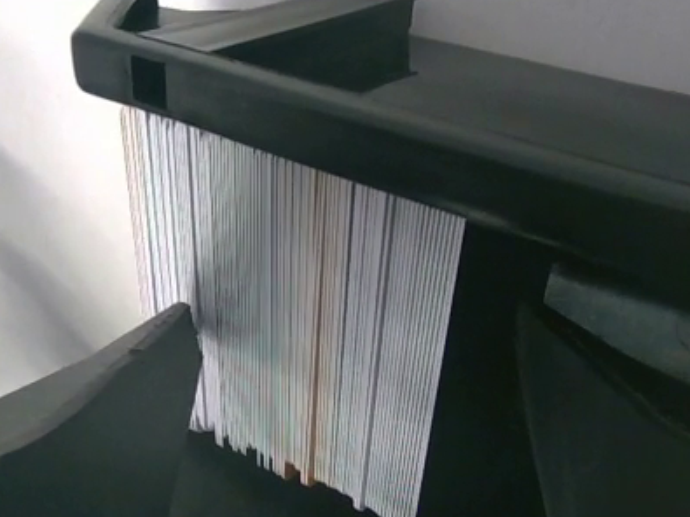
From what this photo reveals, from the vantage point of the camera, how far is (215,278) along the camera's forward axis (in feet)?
0.473

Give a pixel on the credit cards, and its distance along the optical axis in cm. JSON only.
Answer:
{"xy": [301, 323], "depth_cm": 13.5}

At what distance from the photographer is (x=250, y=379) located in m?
0.153

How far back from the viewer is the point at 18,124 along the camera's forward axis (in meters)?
0.258

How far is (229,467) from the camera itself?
0.555 feet

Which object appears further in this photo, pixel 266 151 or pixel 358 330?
pixel 358 330

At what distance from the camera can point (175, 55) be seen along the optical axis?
0.094 metres

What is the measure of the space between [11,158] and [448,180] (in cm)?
24.1

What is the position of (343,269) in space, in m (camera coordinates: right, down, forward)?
(0.000, 0.002, 0.122)

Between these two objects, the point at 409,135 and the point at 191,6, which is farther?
the point at 191,6

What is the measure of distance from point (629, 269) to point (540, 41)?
8.5 centimetres

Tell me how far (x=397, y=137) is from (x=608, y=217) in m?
0.025

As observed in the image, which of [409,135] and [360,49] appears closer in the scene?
[409,135]

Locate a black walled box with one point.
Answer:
(503, 130)

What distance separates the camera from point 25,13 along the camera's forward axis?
228 mm

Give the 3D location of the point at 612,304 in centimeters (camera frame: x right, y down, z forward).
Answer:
(6.1, 1.0, 15.5)

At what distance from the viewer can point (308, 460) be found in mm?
153

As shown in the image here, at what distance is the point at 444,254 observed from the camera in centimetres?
10.7

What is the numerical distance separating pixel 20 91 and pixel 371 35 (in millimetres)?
168
